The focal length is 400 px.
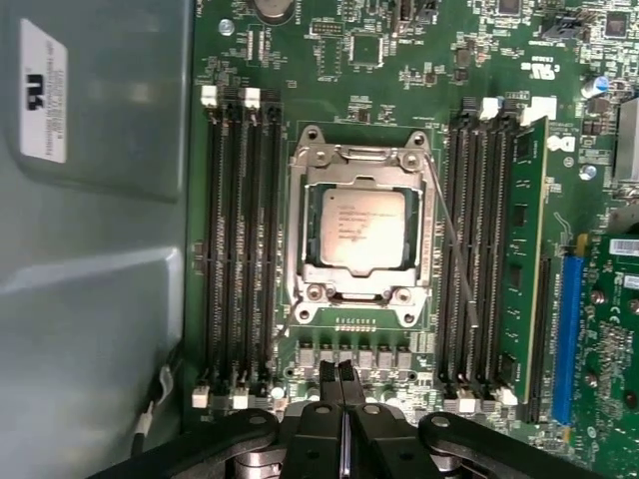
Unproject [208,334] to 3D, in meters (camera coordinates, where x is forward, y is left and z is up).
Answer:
(0.211, 0.058, -0.047)

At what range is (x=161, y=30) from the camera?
169 millimetres

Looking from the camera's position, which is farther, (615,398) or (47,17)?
(615,398)

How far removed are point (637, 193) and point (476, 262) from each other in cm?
9.8

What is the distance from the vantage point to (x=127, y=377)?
0.160m

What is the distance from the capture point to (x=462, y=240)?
0.693 feet

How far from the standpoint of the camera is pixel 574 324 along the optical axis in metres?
0.208

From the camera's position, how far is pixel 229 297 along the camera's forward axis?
0.687 feet

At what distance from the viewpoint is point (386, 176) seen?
0.666 ft

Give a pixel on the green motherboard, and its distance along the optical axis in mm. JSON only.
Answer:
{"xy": [400, 60], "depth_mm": 208}

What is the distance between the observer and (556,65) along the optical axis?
21.0 cm

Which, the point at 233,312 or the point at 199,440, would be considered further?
the point at 233,312

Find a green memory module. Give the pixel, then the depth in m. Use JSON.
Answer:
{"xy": [524, 250], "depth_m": 0.192}

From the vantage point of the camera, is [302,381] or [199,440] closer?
[199,440]

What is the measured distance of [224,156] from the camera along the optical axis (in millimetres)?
205

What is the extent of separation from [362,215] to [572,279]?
0.117m

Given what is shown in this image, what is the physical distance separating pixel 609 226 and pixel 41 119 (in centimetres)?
23.4

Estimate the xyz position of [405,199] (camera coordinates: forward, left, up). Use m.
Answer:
(0.207, -0.046, 0.025)

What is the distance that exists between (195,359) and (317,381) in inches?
2.64

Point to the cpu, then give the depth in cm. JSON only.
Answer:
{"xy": [361, 222], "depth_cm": 20.3}
